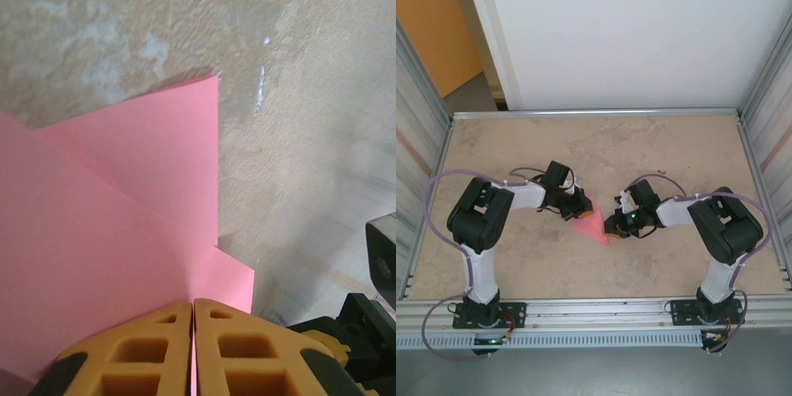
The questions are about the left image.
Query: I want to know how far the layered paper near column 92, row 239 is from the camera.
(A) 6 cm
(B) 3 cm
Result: A
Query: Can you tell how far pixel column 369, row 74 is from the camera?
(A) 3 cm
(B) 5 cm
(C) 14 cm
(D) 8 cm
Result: C
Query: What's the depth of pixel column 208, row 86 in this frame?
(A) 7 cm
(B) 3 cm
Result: A
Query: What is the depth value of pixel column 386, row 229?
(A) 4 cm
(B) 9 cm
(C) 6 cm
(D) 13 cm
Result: D
